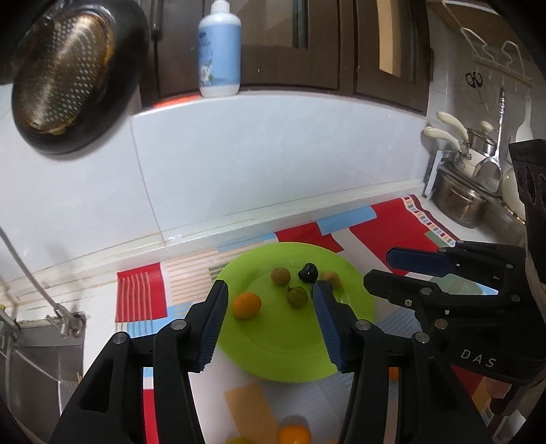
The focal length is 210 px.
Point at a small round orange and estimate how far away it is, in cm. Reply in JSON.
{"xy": [245, 306], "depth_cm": 24.3}
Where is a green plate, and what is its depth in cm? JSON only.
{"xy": [281, 346], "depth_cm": 22.5}
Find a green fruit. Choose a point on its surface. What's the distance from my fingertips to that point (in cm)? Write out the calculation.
Where the fingertips would meet: at (270, 286), depth: about 13.1 cm
Green fruit: at (296, 295), depth: about 25.9 cm
Ahead = object depth - fingertip depth = 25.9 - 13.1 = 12.8 cm
Right of the fingertips: about 3.4 cm
Down from the fingertips: about 4.6 cm
Total distance = sqrt(ahead^2 + right^2 + down^2) = sqrt(12.8^2 + 3.4^2 + 4.6^2) = 14.0 cm
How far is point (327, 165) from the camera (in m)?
0.363
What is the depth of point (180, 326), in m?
0.070
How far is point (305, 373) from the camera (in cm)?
18.6
